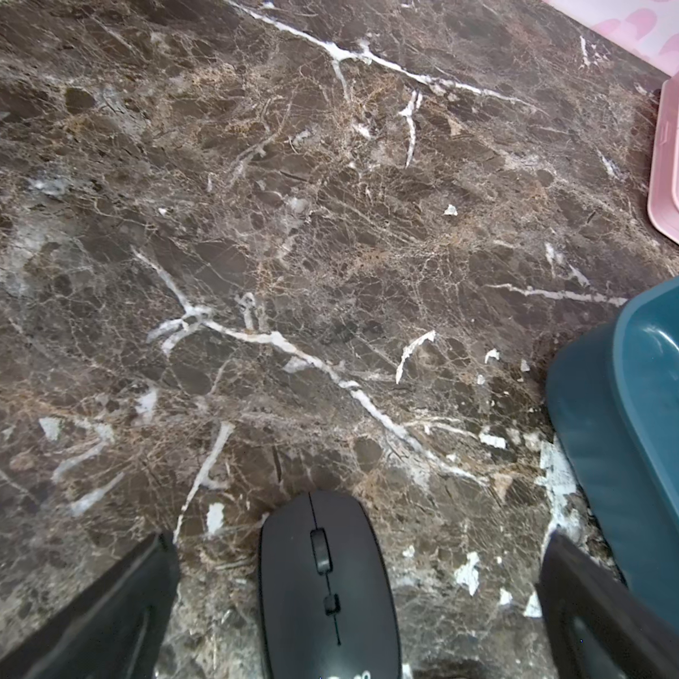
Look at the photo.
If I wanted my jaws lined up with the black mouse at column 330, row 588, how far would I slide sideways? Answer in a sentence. I'd say 1.0 cm left.
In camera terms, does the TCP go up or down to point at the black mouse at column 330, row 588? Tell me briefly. Should be down.
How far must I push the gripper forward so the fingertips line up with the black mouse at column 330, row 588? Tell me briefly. Estimated 3.7 cm.
